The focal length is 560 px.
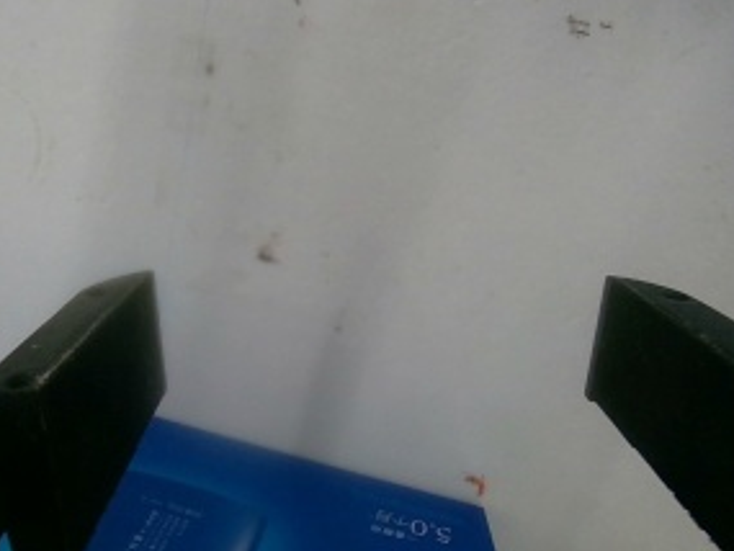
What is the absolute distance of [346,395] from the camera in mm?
239

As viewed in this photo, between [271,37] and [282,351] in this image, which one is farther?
[282,351]

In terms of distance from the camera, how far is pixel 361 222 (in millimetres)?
223

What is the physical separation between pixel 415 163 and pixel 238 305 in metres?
0.09

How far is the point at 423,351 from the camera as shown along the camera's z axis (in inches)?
9.21

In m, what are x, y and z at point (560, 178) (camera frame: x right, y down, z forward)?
(0.072, -0.036, 0.219)

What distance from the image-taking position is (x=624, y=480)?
0.802 feet

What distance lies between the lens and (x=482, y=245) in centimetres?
22.4

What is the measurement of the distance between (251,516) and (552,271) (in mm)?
147

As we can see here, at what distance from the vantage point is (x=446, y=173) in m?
0.22

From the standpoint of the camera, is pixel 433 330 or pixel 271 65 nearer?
pixel 271 65

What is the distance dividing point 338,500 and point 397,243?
0.346 ft

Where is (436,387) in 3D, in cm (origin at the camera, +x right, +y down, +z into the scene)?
(2.9, 4.7, 23.7)

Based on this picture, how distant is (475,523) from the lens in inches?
9.12

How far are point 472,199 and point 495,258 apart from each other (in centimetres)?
2.5

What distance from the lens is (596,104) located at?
21.3cm

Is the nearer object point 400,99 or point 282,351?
point 400,99

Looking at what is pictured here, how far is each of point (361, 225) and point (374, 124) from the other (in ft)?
0.13

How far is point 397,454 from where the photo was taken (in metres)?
0.24

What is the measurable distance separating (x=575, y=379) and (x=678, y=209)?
0.08 meters

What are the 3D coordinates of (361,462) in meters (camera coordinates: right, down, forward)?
(-0.003, 0.082, 0.245)
